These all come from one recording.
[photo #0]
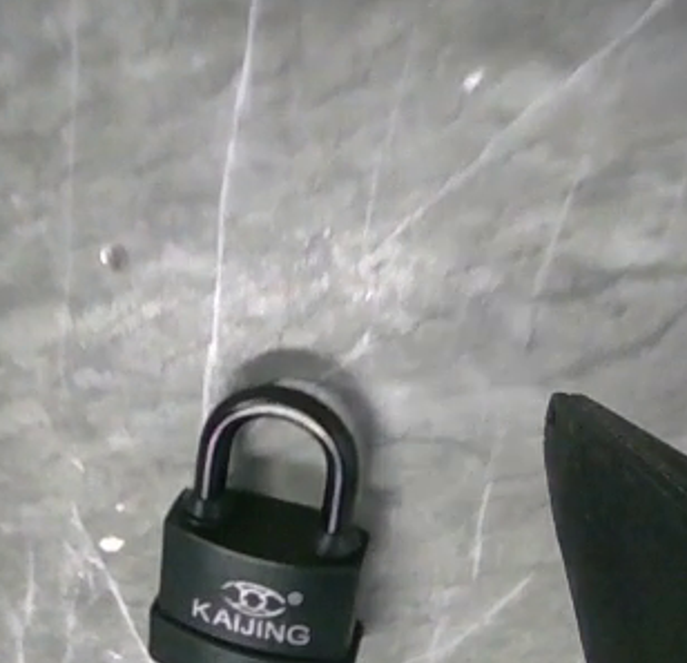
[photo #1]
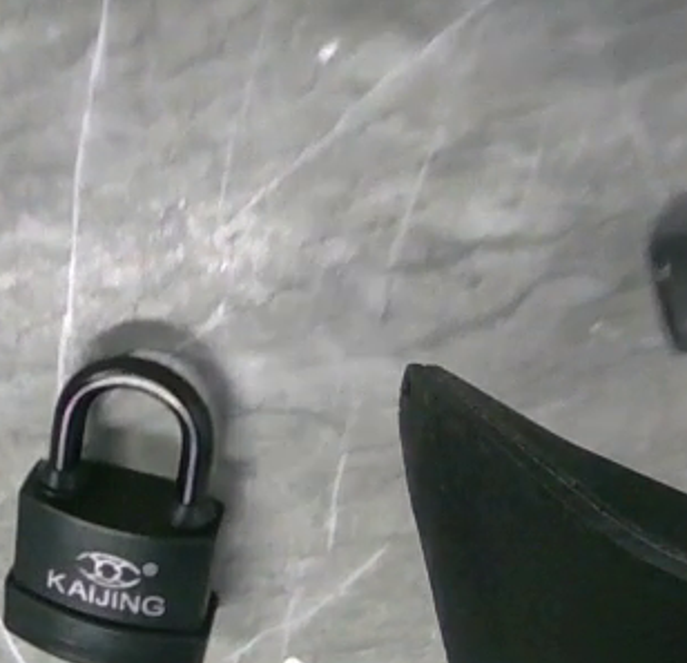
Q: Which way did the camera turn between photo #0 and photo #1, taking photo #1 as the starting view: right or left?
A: left
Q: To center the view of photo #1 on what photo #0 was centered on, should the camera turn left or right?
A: left
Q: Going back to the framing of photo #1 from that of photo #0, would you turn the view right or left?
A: right
